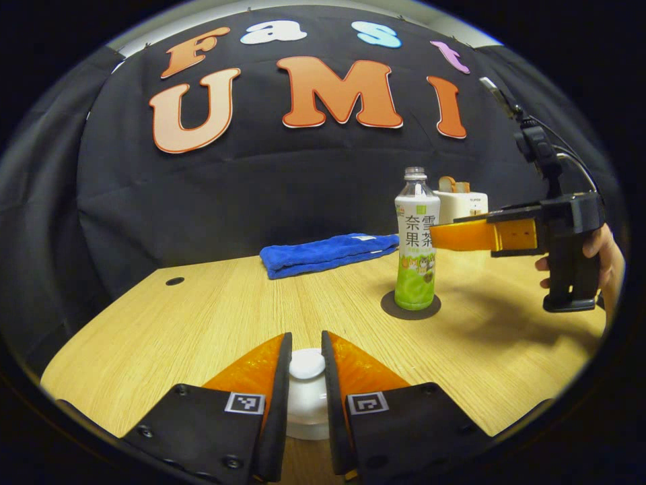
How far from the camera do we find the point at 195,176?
52.7cm

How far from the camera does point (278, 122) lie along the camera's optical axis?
1.724 feet

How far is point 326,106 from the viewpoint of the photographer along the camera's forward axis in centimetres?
52.3

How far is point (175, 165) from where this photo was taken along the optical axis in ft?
1.633

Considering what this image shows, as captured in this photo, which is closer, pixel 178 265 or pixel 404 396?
pixel 404 396

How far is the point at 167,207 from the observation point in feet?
1.737

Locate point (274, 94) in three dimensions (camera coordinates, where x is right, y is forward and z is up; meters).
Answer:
(-0.129, 0.488, 0.502)

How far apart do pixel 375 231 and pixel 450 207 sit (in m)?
0.276

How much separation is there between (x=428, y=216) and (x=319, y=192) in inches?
16.82

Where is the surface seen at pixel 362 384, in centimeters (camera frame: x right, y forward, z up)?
(2.1, 8.1, -7.6)

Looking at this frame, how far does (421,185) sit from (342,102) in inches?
19.32

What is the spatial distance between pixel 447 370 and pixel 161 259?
797 mm

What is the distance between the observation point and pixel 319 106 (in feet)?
1.721

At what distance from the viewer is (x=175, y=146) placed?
0.483 meters

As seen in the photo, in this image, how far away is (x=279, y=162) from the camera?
56.9 cm

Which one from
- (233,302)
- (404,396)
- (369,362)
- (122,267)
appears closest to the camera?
(404,396)

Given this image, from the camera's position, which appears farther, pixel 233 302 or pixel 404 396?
pixel 233 302

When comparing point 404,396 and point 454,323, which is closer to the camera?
point 404,396

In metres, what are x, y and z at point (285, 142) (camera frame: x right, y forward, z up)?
(-0.101, 0.552, 0.327)

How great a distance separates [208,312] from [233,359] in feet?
0.510

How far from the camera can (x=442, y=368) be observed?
16.9 cm

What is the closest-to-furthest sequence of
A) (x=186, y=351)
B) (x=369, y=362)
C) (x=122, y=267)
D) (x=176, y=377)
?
(x=369, y=362) → (x=176, y=377) → (x=186, y=351) → (x=122, y=267)

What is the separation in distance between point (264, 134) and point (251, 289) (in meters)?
0.478
